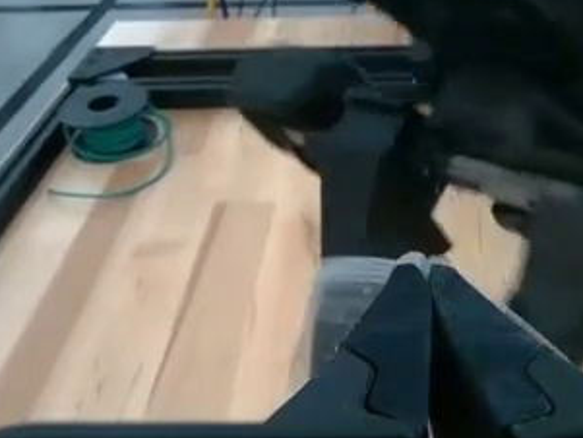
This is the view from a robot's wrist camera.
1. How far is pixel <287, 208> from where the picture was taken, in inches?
17.1
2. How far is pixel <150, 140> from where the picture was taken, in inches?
20.1
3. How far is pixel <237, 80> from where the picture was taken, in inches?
7.9
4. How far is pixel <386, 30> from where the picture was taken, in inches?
23.6
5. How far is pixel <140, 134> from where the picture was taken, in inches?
19.9
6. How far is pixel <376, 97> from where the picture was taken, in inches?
7.1
